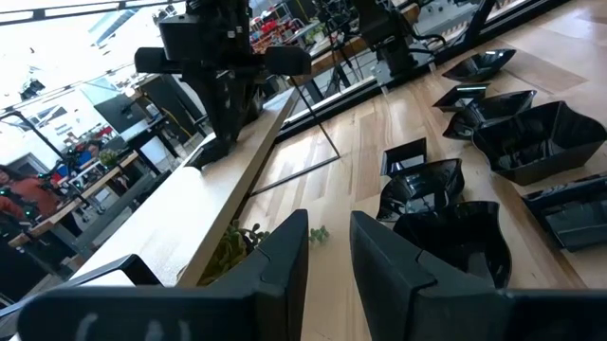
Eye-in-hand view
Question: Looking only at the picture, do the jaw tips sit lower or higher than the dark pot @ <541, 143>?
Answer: The jaw tips are lower in the picture.

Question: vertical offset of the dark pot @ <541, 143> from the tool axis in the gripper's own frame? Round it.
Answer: You'd move 1 inch down.

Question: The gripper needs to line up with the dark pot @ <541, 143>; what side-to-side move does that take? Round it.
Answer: About 10 inches right, I think.

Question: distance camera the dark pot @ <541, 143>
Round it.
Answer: I'd say 13 inches.

